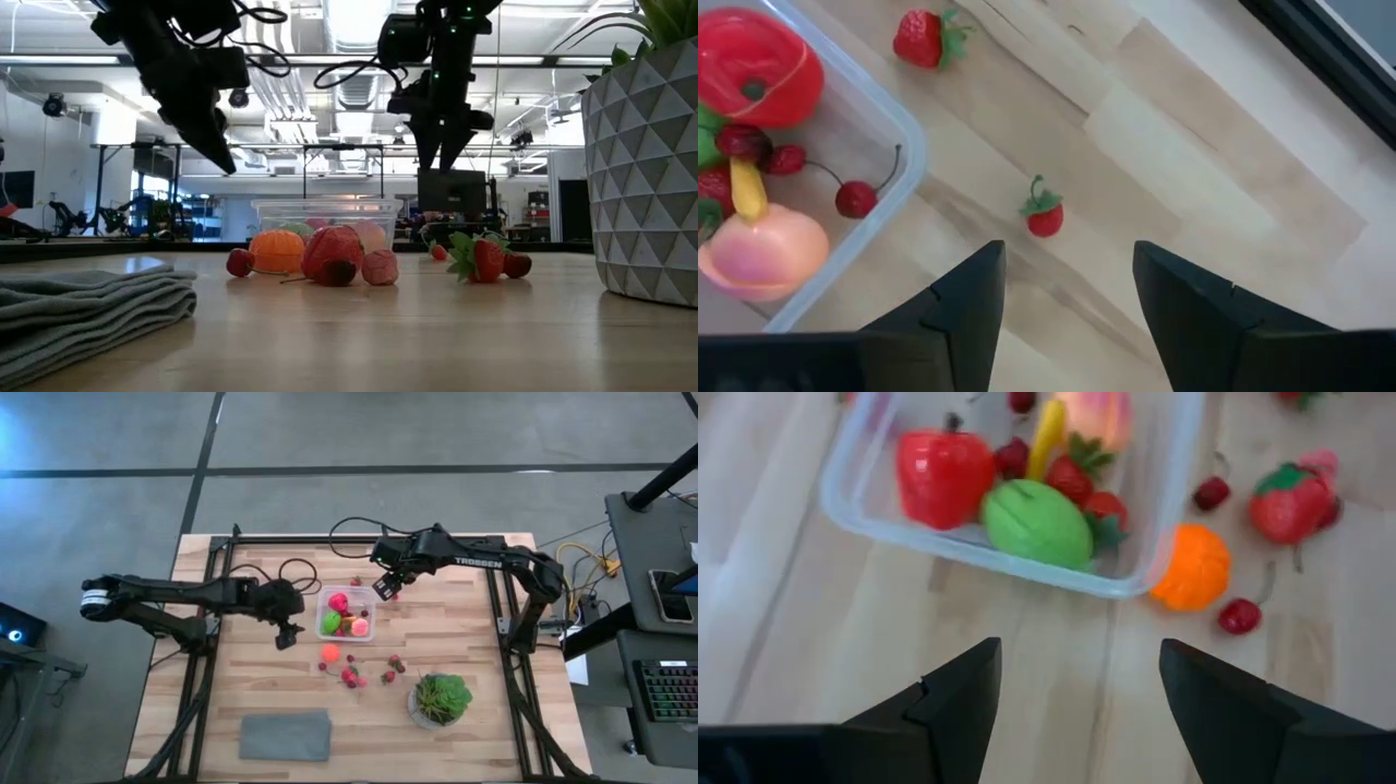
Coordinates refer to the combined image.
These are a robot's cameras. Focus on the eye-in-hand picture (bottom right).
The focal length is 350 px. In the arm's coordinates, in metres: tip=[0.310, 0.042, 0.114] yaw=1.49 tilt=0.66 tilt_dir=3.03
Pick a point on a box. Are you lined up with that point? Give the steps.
Box: at (1017, 563)
Spot straight below the gripper: (1063, 679)
Error right in the picture ≈ -0.025 m
Error up in the picture ≈ 0.046 m
Picture right, in the arm's axes = (cos(yaw), sin(yaw)) = (cos(1.49), sin(1.49)) = (0.081, 0.997)
Picture up, in the arm's axes = (-sin(yaw), cos(yaw)) = (-0.997, 0.081)
Move = error right * picture right + error up * picture up = -0.025 * (0.081, 0.997) + 0.046 * (-0.997, 0.081) = (-0.048, -0.021) m
New position = tip + move = (0.310, 0.042) + (-0.048, -0.021) = (0.262, 0.021) m
Length of the move = sqrt((-0.048)^2 + (-0.021)^2) = 0.052 m
Lined up (within 0.02 m)? 0.052 >= 0.02, so no
